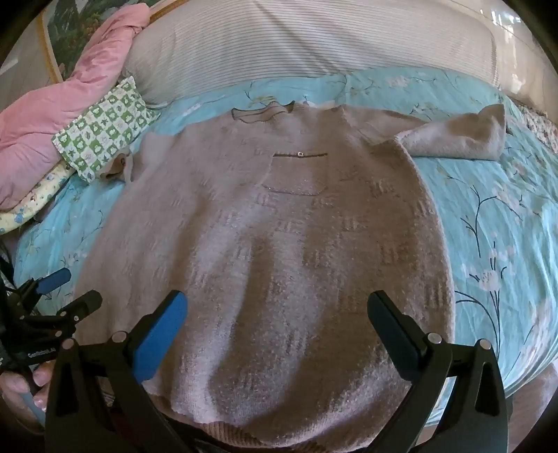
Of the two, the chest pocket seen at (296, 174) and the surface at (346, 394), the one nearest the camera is the surface at (346, 394).
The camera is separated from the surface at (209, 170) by 0.26 m.
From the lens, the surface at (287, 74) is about 0.49 m away.
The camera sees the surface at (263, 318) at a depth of 0.15 m.
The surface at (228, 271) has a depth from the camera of 0.17 m.
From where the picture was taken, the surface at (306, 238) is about 0.19 m away.
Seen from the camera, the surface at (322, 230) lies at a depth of 0.19 m.
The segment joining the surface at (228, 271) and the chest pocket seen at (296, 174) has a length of 0.14 m.
